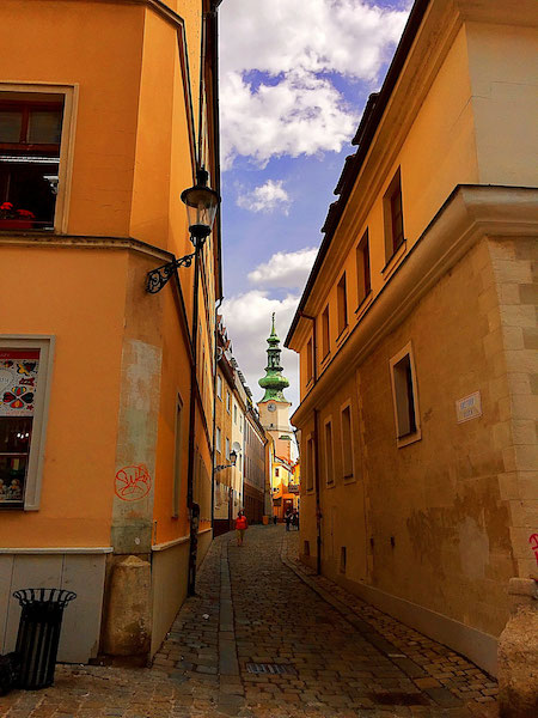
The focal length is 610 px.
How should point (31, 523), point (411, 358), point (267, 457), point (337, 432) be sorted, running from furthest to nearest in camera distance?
point (267, 457) > point (337, 432) > point (411, 358) > point (31, 523)

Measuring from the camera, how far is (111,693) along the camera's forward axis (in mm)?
5008

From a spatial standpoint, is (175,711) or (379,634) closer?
(175,711)

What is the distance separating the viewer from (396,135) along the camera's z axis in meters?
9.95

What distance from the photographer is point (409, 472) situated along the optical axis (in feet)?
30.3

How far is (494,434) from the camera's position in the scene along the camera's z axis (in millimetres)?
6445

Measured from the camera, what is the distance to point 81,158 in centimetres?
727

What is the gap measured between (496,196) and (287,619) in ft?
22.3

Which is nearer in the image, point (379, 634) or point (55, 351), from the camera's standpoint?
point (55, 351)

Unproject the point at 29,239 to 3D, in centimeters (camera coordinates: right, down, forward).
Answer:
(-267, -133, 682)

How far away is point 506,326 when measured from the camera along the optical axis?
647 cm

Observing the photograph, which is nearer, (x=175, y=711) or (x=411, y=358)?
(x=175, y=711)

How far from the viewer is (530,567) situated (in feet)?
19.0

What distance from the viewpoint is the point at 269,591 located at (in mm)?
12539

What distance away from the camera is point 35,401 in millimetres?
6457

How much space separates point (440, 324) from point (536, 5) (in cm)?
407

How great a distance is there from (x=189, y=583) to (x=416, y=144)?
847 cm

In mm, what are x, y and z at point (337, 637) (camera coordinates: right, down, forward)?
(926, 3746, 8250)

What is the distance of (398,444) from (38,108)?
22.9ft

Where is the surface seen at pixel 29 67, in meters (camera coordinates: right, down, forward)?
(-2.95, -3.58, 7.53)

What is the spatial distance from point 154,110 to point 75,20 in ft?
5.01

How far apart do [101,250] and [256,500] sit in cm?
5704

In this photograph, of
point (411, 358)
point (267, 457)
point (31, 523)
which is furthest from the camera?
point (267, 457)
